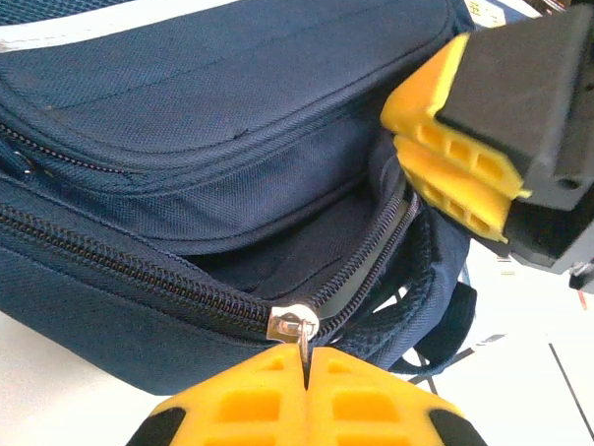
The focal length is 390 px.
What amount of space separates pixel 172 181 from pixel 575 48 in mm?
134

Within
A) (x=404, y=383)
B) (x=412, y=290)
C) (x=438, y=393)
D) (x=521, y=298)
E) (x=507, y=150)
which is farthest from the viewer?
(x=521, y=298)

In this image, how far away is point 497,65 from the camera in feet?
0.401

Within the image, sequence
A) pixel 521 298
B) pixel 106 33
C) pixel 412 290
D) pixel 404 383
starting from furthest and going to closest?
pixel 521 298
pixel 412 290
pixel 106 33
pixel 404 383

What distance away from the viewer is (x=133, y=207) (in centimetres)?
13.3

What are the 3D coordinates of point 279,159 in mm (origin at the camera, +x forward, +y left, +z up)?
(162, 7, 26)

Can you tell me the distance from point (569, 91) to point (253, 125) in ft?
0.336

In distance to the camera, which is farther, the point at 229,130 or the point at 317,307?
the point at 229,130

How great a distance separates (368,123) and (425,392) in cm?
13.7

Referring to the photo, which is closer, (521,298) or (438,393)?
(438,393)

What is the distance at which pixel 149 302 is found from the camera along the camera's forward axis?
11.4 centimetres

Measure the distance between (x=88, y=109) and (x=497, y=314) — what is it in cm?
22.4

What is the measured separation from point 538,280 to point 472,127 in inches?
6.86

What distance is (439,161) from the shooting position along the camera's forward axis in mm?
144

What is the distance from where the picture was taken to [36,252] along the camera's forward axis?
0.108 m

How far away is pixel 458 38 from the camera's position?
133 millimetres

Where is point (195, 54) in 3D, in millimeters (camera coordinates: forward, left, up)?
(143, 37, 62)

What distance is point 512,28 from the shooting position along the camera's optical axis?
12.6cm

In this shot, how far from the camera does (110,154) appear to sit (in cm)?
12.1

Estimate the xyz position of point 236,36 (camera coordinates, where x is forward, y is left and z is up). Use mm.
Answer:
(154, 24, 74)

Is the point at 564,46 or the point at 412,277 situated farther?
the point at 412,277

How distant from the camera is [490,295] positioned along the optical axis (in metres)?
0.222

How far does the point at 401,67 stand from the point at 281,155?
0.247 feet
